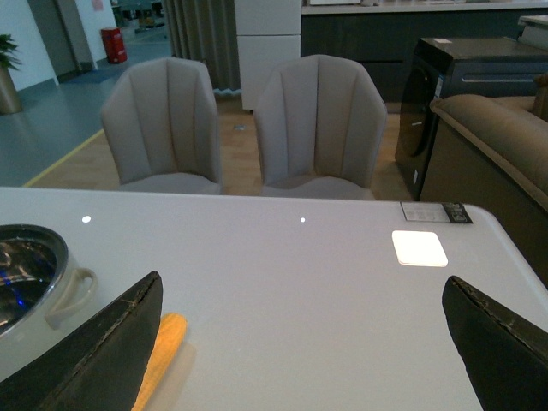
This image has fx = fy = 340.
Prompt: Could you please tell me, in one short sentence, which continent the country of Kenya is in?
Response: Kenya is in Africa.

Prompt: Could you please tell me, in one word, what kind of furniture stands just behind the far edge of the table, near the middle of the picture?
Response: Chair

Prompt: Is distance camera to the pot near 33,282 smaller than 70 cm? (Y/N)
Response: Y

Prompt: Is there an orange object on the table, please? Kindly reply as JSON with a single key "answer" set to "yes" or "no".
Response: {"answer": "yes"}

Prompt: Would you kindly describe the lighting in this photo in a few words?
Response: Bright, even indoor lighting

